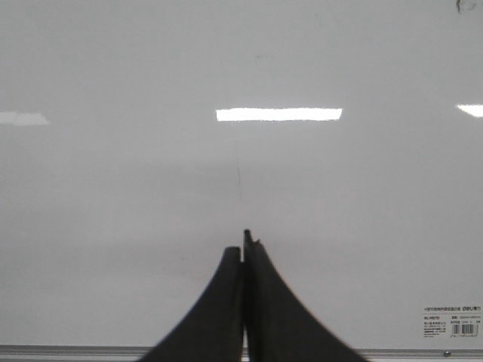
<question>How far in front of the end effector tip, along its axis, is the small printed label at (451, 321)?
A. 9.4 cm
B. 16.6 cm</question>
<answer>B</answer>
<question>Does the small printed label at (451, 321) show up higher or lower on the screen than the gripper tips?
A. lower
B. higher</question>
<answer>A</answer>
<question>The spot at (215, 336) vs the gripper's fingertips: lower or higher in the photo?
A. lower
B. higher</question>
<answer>A</answer>
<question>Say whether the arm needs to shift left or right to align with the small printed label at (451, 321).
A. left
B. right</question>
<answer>B</answer>
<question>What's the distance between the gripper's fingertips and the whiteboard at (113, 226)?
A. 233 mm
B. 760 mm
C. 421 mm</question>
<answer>A</answer>
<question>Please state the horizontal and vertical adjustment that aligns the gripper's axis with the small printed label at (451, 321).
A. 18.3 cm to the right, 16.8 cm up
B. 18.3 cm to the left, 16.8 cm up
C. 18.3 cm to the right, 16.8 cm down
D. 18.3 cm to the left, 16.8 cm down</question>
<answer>C</answer>
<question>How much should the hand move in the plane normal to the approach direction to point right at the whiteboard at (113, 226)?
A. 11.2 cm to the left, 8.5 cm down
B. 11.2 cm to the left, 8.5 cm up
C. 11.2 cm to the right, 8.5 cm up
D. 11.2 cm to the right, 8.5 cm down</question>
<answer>A</answer>
